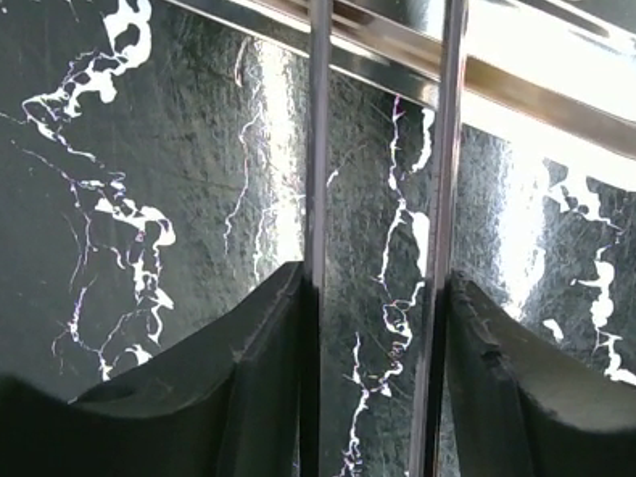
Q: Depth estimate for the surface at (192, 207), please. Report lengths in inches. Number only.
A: 9.4
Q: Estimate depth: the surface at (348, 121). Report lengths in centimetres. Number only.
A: 21.5
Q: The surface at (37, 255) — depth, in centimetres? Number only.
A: 25.6
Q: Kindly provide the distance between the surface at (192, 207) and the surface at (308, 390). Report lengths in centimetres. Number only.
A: 11.5
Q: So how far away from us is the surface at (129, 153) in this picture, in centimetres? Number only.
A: 23.2
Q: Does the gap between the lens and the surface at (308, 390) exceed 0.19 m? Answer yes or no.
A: No.
